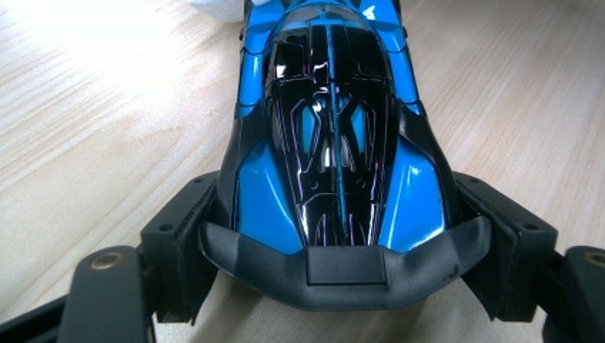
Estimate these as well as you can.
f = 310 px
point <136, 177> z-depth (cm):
11.5
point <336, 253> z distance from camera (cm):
7.0
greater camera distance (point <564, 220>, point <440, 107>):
point <440, 107>
